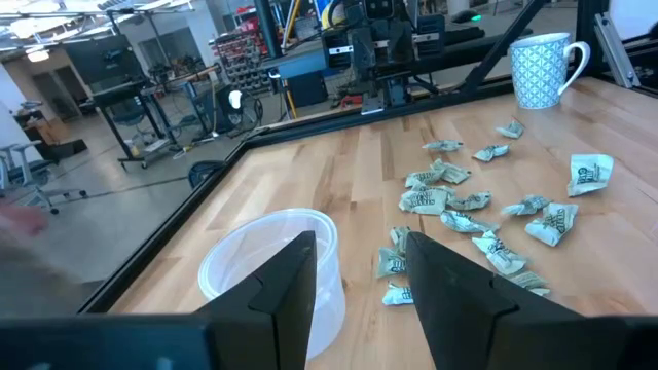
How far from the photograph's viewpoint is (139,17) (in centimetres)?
315.2

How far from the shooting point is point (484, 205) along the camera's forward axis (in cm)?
28.9

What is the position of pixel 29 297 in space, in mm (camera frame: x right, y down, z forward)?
(-1592, 576, 1733)

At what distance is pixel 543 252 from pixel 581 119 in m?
0.217

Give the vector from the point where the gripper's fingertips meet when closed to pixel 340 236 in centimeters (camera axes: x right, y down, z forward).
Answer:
(-0.2, 2.7, 20.4)

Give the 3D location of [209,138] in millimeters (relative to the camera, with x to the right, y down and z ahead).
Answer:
(-1133, -460, 3066)

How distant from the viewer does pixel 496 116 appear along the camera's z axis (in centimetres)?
42.7

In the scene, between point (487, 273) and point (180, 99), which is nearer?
point (487, 273)

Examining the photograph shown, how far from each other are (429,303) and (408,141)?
36.5 cm

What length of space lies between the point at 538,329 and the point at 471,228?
241 mm

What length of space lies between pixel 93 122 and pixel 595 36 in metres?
4.529

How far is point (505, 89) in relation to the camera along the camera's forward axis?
0.503m

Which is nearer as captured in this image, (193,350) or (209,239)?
(193,350)

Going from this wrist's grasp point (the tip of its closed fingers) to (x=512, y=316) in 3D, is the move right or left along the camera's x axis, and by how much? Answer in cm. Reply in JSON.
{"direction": "right", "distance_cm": 2.1}

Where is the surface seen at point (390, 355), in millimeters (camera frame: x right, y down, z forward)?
(37, 105, 208)

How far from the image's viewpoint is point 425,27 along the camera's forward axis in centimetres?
50.2

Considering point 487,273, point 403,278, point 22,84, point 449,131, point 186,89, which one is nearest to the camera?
point 487,273

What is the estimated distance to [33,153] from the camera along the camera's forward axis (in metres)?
3.199

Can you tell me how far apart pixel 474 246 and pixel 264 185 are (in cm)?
27.0

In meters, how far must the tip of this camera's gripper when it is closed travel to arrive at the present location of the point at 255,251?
0.154

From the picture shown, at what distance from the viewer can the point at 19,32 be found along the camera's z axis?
3.100 metres

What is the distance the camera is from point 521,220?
27.0 centimetres

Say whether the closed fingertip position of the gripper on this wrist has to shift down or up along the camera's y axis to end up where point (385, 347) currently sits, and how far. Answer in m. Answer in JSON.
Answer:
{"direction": "down", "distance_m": 0.084}

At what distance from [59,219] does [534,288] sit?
3133 millimetres

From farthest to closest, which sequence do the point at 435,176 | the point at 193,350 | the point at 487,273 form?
the point at 435,176 → the point at 487,273 → the point at 193,350

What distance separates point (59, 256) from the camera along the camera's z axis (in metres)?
2.023

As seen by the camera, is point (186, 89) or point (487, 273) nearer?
point (487, 273)
